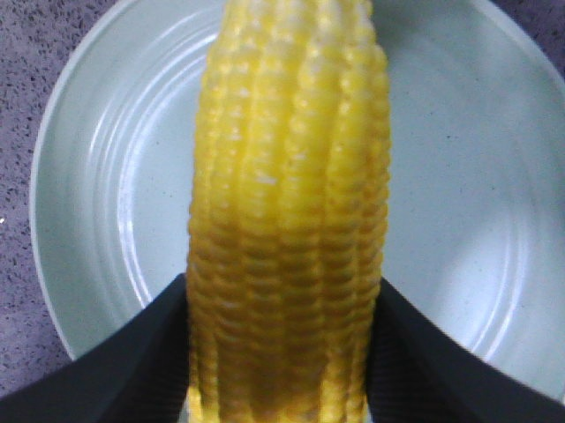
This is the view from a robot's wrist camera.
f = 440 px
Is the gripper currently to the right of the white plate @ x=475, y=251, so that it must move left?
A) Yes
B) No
B

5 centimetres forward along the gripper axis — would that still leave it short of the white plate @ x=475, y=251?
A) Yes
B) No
B

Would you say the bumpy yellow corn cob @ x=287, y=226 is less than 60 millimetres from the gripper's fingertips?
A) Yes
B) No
A

